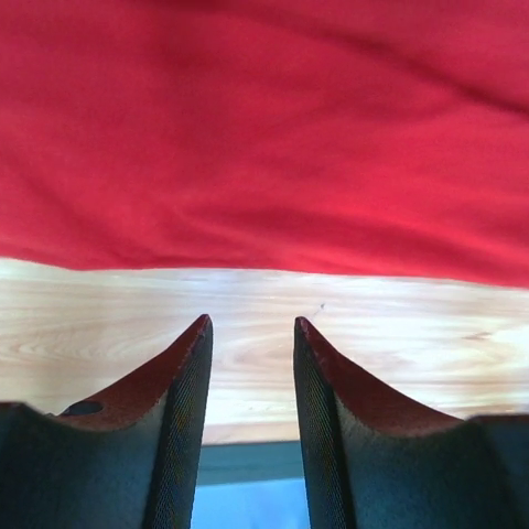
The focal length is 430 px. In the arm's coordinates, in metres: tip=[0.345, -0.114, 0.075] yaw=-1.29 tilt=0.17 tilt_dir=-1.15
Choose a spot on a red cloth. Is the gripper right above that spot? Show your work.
Red cloth: pixel (342, 137)
Spot straight below the gripper: (228, 203)
Error right in the image ≈ 0.047 m
Error up in the image ≈ 0.031 m
Image right, in the arm's axes = (cos(yaw), sin(yaw)) = (cos(-1.29), sin(-1.29)) = (0.277, -0.961)
Image up, in the arm's axes = (-sin(yaw), cos(yaw)) = (0.961, 0.277)
Move = error right × image right + error up × image up = 0.047 × (0.277, -0.961) + 0.031 × (0.961, 0.277) = (0.043, -0.037) m
Target = tip + move = (0.345, -0.114) + (0.043, -0.037) = (0.388, -0.151) m
Distance to move = √(0.043² + (-0.037)²) = 0.057 m
Lined up (within 0.02 m)? 0.057 ≥ 0.02, so no
